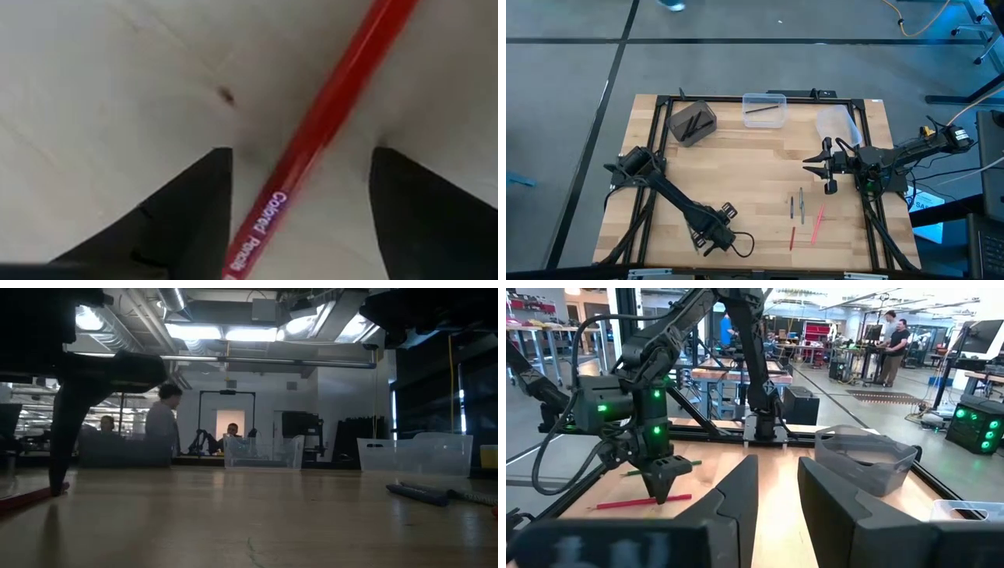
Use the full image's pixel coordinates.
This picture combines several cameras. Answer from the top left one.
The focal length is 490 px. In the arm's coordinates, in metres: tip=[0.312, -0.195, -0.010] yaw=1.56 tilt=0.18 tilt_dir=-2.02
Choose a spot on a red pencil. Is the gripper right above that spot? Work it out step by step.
Red pencil: pixel (380, 38)
Spot straight below the gripper: (307, 172)
Gap right in the image: about 0.014 m
Gap up in the image: about 0.031 m
Image right, in the arm's axes = (cos(yaw), sin(yaw)) = (cos(1.56), sin(1.56)) = (0.011, 1.000)
Image up, in the arm's axes = (-sin(yaw), cos(yaw)) = (-1.000, 0.011)
Move = gap right * image right + gap up * image up = 0.014 * (0.011, 1.000) + 0.031 * (-1.000, 0.011) = (-0.031, 0.014) m
New position = tip + move = (0.312, -0.195) + (-0.031, 0.014) = (0.281, -0.181) m
Length of the move = sqrt((-0.031)^2 + 0.014^2) = 0.034 m
Lined up (within 0.02 m)? 0.034 >= 0.02, so no
